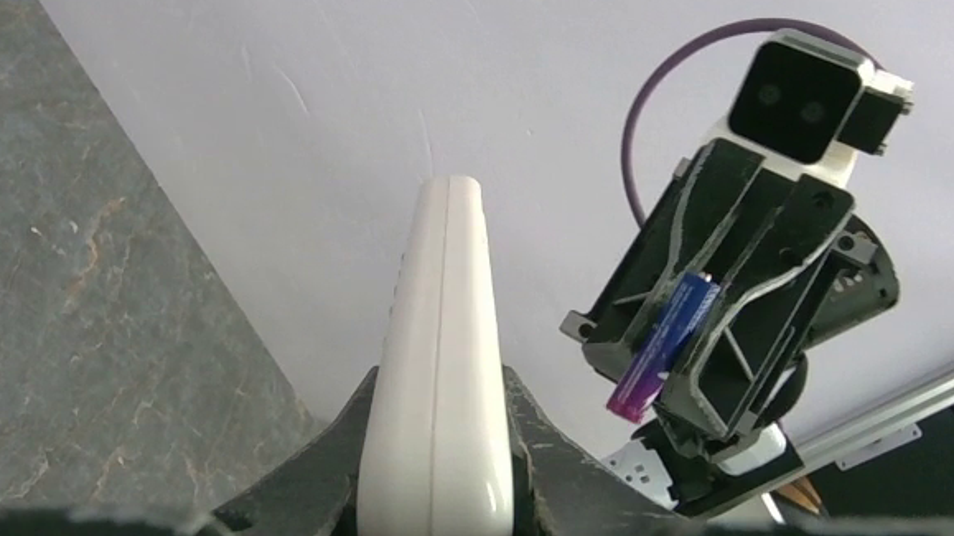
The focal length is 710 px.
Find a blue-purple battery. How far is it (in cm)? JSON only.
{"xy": [692, 299], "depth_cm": 19.0}
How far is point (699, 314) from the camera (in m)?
0.192
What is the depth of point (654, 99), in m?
0.773
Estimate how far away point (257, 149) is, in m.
0.802
